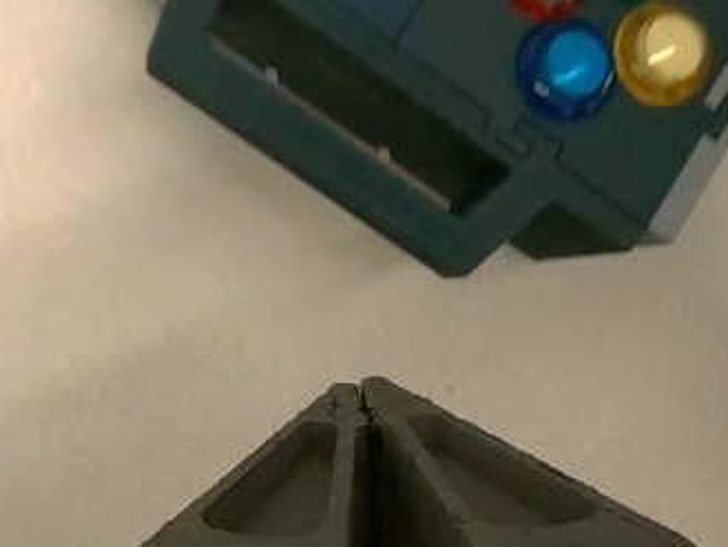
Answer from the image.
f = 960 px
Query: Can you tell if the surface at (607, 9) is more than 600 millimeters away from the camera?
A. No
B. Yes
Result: A
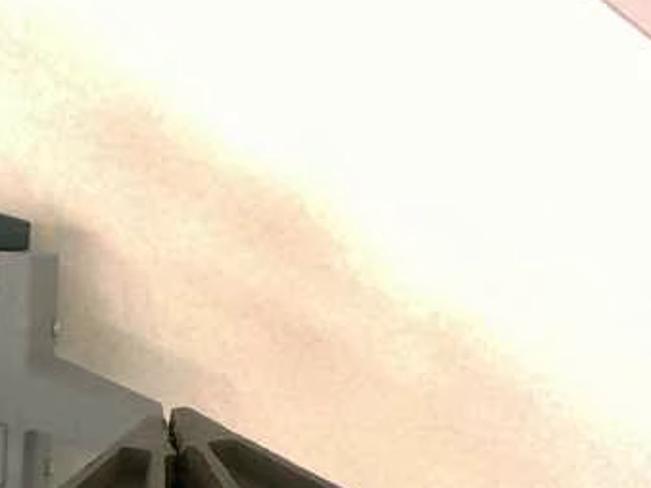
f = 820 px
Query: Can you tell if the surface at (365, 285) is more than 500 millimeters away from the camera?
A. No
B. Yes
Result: A
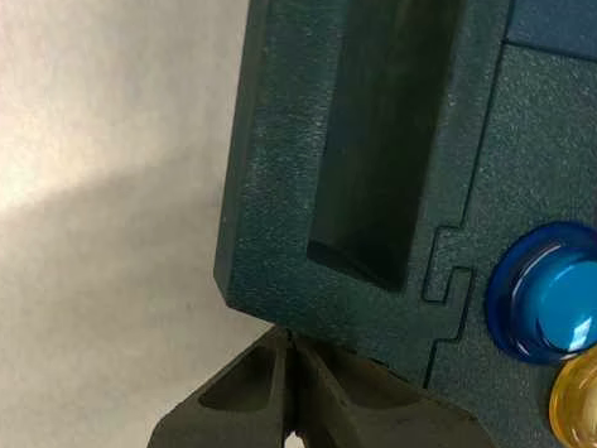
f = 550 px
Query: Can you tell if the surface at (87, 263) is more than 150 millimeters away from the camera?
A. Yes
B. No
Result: A
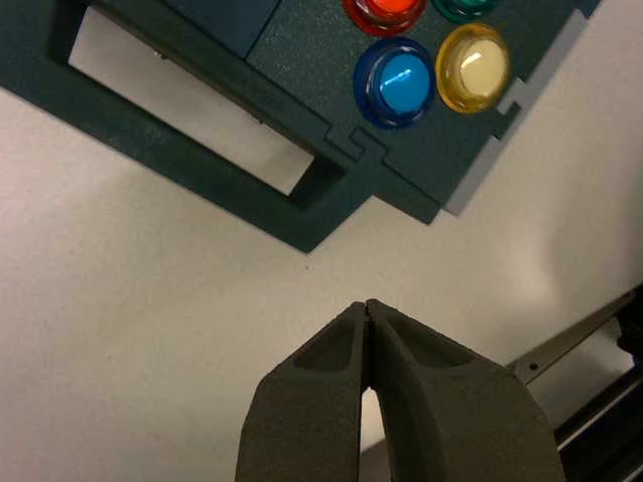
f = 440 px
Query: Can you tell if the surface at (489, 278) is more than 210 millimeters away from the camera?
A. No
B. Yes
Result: B
